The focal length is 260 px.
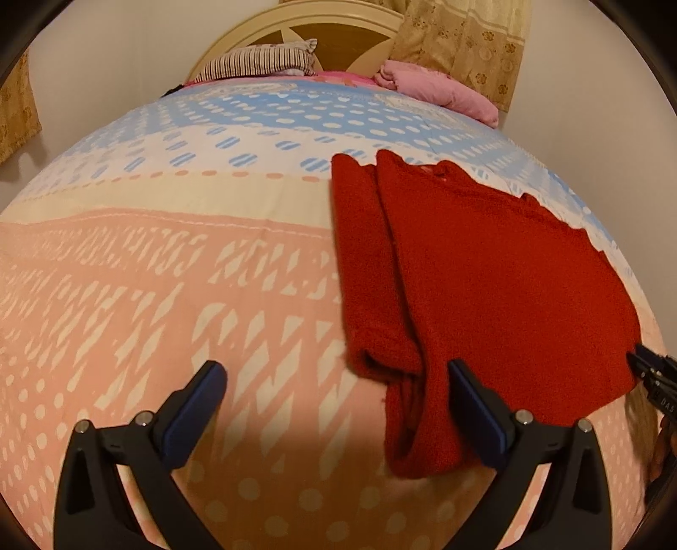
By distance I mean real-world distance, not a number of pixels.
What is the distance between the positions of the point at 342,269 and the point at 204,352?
0.08m

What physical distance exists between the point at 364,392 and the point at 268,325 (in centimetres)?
5.5

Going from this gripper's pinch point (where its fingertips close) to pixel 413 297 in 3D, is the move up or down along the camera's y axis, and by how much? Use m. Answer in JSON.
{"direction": "up", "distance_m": 0.031}

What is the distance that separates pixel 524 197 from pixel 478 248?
0.21 m

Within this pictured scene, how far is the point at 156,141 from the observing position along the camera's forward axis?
27.1cm

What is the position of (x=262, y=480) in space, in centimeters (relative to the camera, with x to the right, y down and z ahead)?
(-2.6, 7.3, 7.7)

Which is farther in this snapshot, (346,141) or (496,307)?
(346,141)

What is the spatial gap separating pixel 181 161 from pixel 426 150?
335mm

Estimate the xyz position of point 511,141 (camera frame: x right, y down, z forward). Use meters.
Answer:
(0.718, -0.582, 0.716)

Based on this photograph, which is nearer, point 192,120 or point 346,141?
point 346,141

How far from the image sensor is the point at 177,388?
0.311 feet

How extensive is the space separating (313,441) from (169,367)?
73mm

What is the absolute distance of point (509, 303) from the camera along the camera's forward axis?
0.14 m

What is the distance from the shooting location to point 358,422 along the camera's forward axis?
0.10 metres

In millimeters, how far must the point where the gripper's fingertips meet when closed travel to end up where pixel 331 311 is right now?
23

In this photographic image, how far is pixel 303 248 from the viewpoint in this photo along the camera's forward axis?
15.8cm

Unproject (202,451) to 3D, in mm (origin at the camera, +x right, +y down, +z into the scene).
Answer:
(-52, 65, 80)

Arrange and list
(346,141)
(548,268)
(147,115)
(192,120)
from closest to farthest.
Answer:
(548,268), (346,141), (192,120), (147,115)

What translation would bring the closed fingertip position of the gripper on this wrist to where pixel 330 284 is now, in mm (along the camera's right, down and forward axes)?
(0, -37, 12)

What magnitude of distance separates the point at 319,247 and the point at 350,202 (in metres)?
0.04

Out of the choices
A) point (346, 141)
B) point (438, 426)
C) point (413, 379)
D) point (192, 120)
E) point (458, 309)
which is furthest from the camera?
point (192, 120)

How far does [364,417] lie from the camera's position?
9.9 centimetres

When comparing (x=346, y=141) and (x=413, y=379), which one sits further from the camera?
(x=346, y=141)

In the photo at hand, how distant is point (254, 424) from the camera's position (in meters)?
0.09

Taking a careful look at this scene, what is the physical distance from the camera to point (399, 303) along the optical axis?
0.399 feet

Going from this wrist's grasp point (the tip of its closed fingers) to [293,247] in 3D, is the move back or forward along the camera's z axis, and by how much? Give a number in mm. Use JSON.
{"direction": "forward", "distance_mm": 27}

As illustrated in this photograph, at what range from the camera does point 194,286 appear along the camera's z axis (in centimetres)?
13.0
